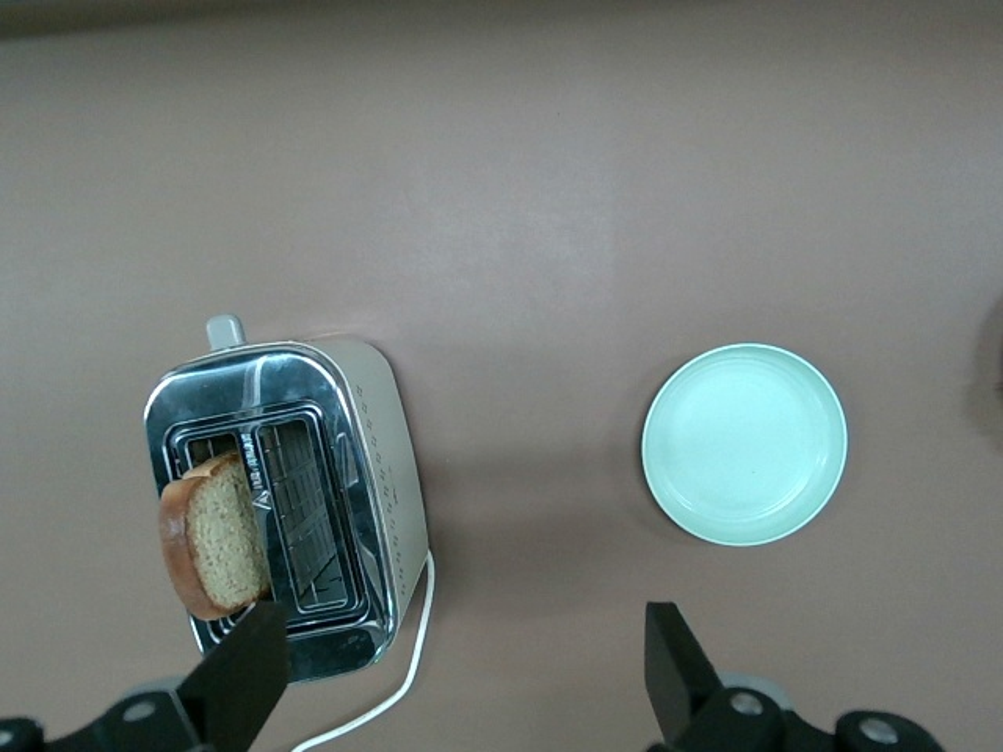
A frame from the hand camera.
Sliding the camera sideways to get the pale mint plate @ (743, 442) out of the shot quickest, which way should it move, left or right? left
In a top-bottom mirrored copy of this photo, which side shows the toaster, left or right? left
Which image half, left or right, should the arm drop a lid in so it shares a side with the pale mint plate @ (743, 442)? right
